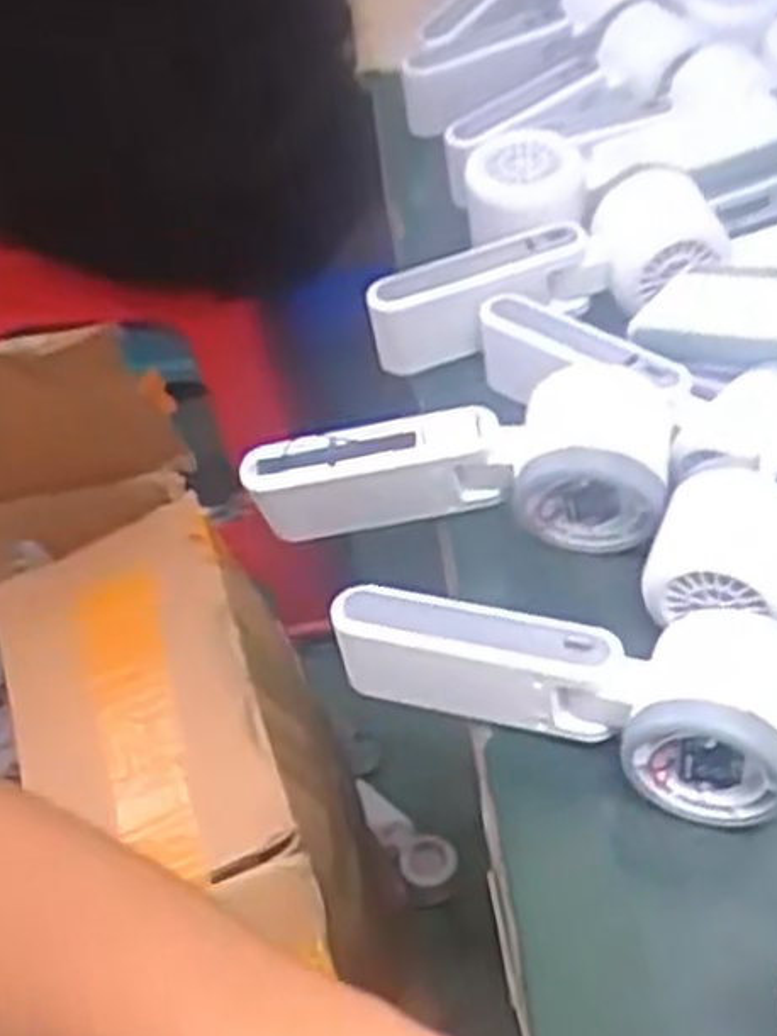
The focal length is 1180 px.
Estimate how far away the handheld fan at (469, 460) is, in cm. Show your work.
Edge pixels: (246, 454), (671, 473)
True size ~ 17.0 cm
Size in pixels = sqrt((671 - 246)**2 + (473 - 454)**2) = 425 px
Distance from the camera = focal length * true size / size in pixels = 1180 * 17.0 / 425 = 47.2 cm
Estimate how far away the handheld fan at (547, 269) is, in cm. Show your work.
Edge pixels: (376, 348), (712, 207)
True size ~ 16.2 cm
Size in pixels = sqrt((712 - 376)**2 + (348 - 207)**2) = 364 px
Distance from the camera = focal length * true size / size in pixels = 1180 * 16.2 / 364 = 52.5 cm
